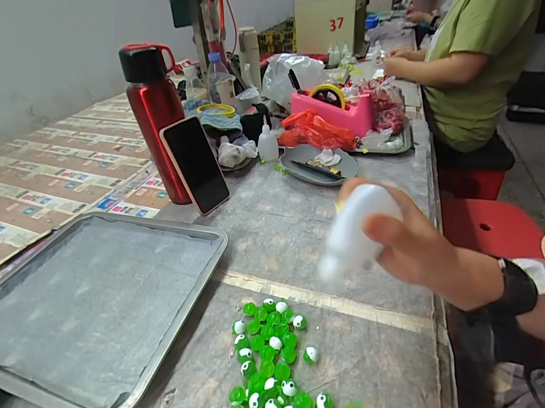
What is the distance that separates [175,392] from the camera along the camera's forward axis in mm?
281

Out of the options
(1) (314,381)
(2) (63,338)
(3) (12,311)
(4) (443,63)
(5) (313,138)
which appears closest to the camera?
(1) (314,381)

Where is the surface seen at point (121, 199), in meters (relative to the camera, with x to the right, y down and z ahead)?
(-0.314, -0.009, 0.575)

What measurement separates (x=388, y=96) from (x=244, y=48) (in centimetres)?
49.6

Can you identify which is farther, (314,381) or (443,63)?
(443,63)

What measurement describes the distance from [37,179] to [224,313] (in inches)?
25.52

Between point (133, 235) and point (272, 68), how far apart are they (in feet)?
1.638

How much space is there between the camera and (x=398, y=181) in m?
0.522

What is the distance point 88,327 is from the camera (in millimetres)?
347

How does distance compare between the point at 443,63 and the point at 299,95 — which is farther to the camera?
the point at 443,63

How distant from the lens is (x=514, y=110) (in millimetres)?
2008

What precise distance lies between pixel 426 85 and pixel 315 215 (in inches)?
30.16

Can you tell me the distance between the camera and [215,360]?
0.302m

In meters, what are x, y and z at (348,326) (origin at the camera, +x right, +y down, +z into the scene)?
(0.086, 0.139, 0.313)

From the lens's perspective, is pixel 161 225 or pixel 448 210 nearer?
pixel 161 225

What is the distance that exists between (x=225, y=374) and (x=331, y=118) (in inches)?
21.27

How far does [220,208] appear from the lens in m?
0.517

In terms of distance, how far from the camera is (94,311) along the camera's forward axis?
0.365m

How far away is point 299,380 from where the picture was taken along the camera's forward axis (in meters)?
0.276

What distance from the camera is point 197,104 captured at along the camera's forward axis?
0.724 metres

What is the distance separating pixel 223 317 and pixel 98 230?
30.8 cm

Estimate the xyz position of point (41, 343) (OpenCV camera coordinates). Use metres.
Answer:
(-0.280, 0.170, 0.335)

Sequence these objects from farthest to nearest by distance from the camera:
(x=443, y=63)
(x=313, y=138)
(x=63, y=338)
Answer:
1. (x=443, y=63)
2. (x=313, y=138)
3. (x=63, y=338)
